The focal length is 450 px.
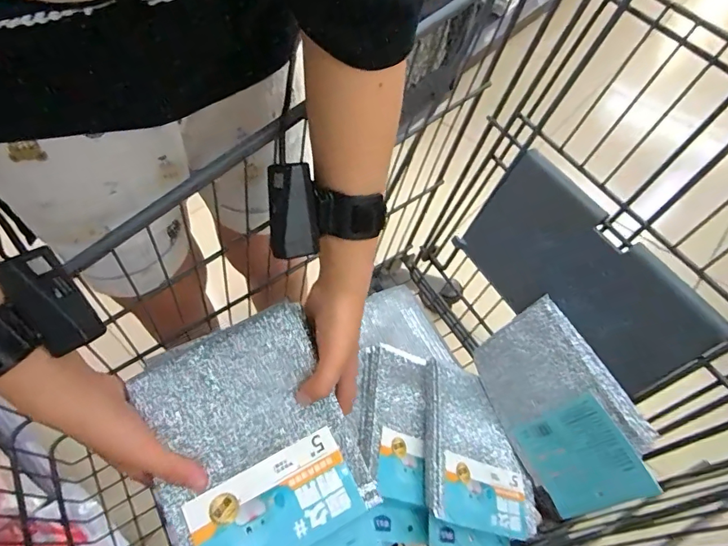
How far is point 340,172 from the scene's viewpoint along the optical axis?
326mm

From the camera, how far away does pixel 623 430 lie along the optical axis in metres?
0.442

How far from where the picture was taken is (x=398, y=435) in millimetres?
504

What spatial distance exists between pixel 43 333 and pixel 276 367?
160mm

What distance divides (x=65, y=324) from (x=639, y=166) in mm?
512

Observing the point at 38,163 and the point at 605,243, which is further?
the point at 605,243

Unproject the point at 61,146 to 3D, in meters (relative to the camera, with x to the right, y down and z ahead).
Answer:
(-0.261, -0.110, 0.390)

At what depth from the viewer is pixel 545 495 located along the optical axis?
570 millimetres

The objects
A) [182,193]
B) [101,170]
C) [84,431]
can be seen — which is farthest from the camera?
[101,170]

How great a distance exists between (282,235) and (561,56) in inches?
13.76

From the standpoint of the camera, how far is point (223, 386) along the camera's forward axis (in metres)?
0.361

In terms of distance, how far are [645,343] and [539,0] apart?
0.370 metres

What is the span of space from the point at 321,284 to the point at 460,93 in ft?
0.954

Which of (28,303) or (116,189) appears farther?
(116,189)

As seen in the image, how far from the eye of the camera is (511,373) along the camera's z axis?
531mm

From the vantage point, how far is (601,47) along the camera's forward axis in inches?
16.84

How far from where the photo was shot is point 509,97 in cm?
51.9

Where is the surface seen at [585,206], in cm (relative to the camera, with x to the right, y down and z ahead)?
(23.3, -7.1, 47.5)

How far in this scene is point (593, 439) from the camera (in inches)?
18.37

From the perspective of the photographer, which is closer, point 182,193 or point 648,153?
point 182,193

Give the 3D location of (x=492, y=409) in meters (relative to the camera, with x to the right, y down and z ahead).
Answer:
(0.161, 0.171, 0.563)

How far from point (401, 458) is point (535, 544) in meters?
0.189

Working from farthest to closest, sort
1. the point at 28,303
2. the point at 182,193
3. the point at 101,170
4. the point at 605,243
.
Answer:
the point at 605,243 > the point at 101,170 > the point at 182,193 > the point at 28,303
